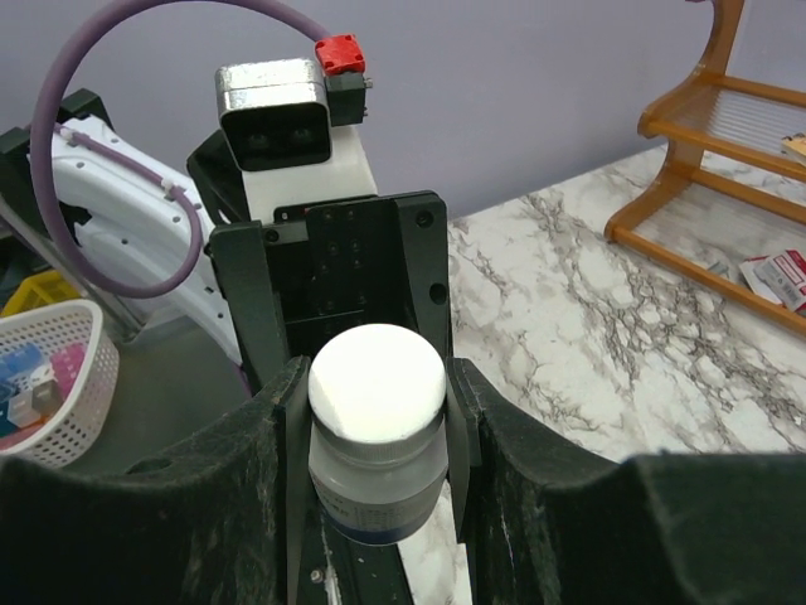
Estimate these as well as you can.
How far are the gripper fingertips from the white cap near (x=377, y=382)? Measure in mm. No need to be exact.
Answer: approx. 13 mm
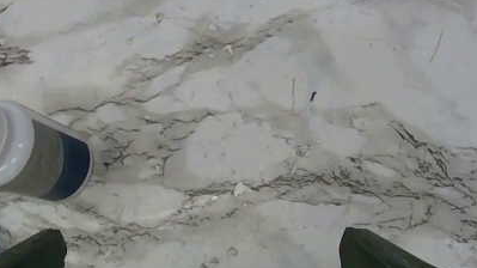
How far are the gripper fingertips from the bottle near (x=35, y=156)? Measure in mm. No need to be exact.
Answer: approx. 149 mm
